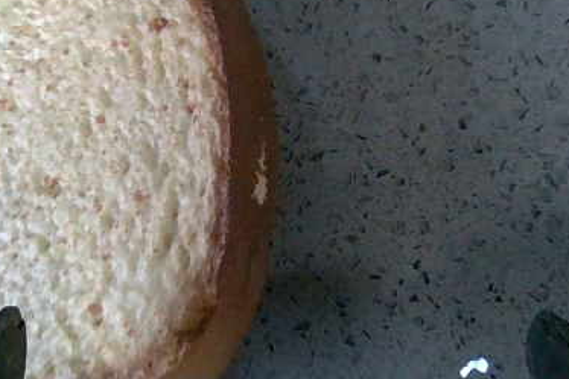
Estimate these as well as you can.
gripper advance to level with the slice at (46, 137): 2 in
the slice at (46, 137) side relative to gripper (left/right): left
